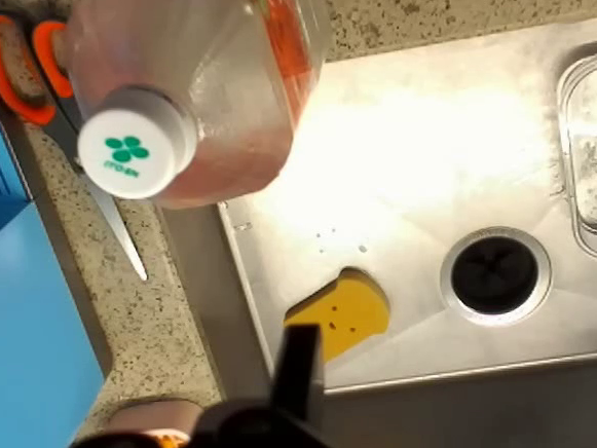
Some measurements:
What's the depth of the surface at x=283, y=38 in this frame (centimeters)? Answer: It's about 32.0 centimeters away.
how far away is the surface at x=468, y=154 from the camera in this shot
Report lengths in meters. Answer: I'd say 0.700 meters.
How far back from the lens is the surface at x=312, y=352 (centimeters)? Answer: Around 14.3 centimeters.
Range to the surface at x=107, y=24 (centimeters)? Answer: 27.3 centimeters from the camera.
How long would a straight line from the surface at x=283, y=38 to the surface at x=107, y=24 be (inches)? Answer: approx 3.0 inches
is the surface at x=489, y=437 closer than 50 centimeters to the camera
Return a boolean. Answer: false
